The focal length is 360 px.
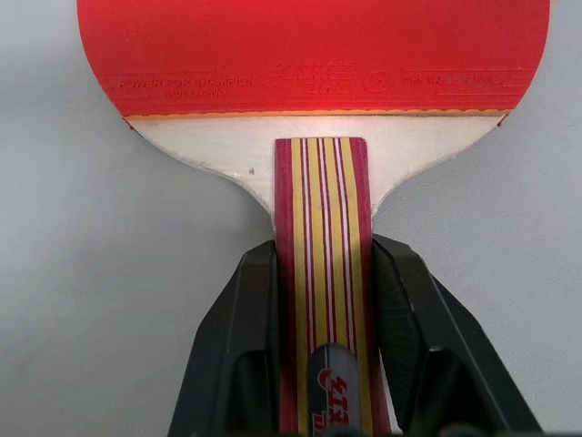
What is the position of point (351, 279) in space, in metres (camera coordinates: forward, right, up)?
(0.083, 0.016, -0.014)

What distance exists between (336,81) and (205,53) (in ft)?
0.12

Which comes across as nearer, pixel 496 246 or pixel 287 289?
pixel 287 289

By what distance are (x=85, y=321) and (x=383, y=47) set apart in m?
0.12

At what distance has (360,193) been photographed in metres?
0.09

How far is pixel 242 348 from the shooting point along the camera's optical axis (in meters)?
0.06

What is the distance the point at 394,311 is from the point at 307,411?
2.9cm

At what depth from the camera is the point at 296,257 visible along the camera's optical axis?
8.5 centimetres

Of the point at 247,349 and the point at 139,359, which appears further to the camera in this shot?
the point at 139,359

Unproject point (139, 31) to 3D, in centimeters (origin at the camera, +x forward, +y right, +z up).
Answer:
(10.2, -4.1, 5.3)

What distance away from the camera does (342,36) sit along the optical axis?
0.337 ft

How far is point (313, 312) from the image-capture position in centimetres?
8.1

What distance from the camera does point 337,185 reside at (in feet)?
0.30

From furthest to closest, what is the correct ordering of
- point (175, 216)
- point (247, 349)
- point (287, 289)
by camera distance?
point (175, 216) → point (287, 289) → point (247, 349)

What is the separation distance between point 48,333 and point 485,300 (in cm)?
12.7

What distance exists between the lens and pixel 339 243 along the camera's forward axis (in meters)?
0.09

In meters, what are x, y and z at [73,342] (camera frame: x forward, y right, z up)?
(0.099, -0.059, -0.035)

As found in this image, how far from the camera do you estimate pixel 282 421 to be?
0.246 feet

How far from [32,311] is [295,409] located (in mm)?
79

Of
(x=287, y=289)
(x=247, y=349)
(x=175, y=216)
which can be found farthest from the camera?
(x=175, y=216)

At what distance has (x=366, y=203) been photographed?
0.09 m
